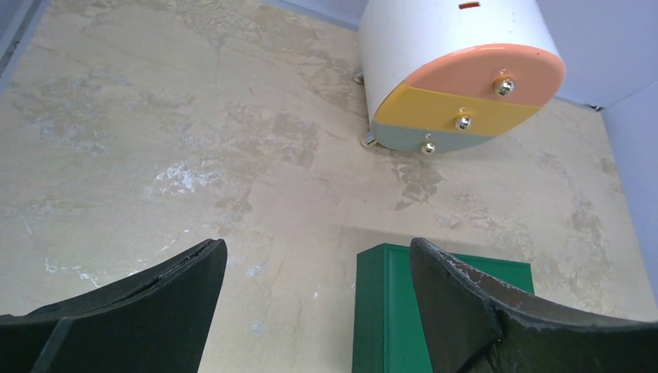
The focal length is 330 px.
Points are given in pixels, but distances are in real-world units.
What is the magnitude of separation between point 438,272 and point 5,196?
470mm

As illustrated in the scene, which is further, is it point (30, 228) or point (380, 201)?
point (380, 201)

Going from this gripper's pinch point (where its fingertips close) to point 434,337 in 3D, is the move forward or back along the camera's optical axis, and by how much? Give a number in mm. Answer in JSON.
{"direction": "back", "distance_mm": 36}

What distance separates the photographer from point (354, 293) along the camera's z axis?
1.495ft

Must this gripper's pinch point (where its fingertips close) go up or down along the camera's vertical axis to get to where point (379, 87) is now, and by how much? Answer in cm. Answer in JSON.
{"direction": "up", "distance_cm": 15.5}

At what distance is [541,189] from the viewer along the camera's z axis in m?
0.648

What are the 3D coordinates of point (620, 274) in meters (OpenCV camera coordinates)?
(0.556, 0.165, 0.640)

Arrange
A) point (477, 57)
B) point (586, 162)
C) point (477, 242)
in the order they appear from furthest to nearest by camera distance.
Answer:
point (586, 162) > point (477, 242) > point (477, 57)

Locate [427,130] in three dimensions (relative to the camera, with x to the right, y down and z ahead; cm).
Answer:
(13.3, -8.4, 47.1)

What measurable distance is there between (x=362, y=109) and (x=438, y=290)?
0.488 meters

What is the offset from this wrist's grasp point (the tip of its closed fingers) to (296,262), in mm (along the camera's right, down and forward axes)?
(-42, 71, 296)

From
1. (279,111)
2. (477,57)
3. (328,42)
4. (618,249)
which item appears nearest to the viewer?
(477,57)

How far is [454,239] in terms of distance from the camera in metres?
0.540

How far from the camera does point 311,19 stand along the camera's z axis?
59.8cm

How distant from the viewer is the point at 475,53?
0.336m

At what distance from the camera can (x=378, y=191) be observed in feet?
1.714

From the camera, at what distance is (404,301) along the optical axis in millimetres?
381

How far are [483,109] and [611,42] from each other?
440mm

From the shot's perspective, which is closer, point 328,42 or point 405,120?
point 405,120

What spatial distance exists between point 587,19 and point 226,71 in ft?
2.104

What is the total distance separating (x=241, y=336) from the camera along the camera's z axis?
393 mm

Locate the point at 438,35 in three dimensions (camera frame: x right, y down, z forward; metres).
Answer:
(0.110, -0.164, 0.352)

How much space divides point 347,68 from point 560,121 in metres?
0.516

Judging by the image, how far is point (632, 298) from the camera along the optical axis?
0.629m

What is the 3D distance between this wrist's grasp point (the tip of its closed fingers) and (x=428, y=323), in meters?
0.056

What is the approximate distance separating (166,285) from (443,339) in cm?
8.5

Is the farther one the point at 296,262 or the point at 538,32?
the point at 296,262
